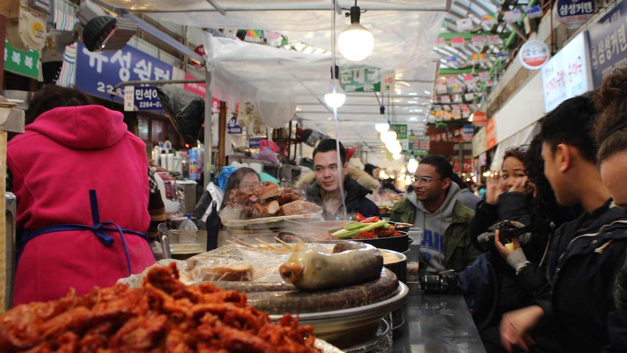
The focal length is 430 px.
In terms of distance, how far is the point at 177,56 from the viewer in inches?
482

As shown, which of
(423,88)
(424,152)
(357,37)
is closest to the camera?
(357,37)

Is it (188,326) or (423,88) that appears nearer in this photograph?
(188,326)

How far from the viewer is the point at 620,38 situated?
21.0 ft

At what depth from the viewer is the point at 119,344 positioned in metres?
0.75

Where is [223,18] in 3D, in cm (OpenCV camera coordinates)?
(-115, -201, 544)

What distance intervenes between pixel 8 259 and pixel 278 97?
21.9 ft

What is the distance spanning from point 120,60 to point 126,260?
308 inches

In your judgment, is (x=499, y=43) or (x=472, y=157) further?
(x=472, y=157)

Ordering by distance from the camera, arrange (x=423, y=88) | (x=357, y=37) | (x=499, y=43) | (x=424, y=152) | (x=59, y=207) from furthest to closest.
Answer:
(x=424, y=152), (x=499, y=43), (x=423, y=88), (x=357, y=37), (x=59, y=207)

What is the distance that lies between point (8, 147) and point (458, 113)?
89.4ft

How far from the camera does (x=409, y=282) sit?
103 inches

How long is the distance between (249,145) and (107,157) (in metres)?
6.38

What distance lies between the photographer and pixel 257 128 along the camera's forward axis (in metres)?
8.20

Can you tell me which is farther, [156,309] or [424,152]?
[424,152]

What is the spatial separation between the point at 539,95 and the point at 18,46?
1193 cm

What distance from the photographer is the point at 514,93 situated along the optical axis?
14.8 m

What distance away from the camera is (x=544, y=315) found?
2146 mm

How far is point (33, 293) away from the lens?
200 cm

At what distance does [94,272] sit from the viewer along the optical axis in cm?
212

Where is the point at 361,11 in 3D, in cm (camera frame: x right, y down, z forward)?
(58, -198, 514)

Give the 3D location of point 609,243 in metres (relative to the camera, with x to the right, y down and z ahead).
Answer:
(1.20, 0.27, 1.74)

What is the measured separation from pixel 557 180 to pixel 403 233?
34.0 inches
